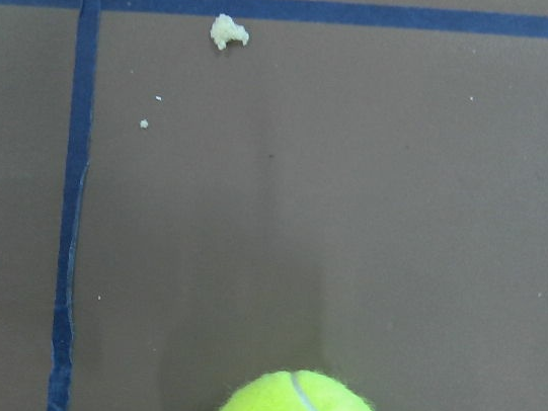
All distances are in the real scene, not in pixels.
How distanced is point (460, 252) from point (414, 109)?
0.216 feet

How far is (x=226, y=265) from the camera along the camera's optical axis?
0.205 meters

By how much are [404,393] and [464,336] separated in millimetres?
36

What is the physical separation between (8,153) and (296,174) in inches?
5.03

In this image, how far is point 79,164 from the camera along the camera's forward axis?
206mm

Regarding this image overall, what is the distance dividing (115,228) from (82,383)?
69 millimetres

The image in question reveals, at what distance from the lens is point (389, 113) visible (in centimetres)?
21.0

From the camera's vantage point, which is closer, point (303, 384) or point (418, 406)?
point (303, 384)

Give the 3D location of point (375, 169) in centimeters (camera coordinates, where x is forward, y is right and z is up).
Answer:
(20.9, 4.4, 1.6)

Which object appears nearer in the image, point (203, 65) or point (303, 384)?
point (303, 384)

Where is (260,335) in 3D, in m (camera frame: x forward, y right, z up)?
(0.204, -0.006, -0.057)

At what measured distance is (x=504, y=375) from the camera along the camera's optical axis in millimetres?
206

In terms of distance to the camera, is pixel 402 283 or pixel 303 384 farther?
pixel 402 283

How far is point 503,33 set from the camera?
0.213m

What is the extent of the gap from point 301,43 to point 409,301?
0.123 metres

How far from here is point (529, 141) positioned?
211 mm

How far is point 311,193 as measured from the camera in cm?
20.8

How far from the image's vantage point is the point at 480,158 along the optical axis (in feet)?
0.688

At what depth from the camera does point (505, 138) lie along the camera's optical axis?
210 mm

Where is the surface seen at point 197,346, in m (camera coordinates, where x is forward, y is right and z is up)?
(0.203, -0.034, -0.062)
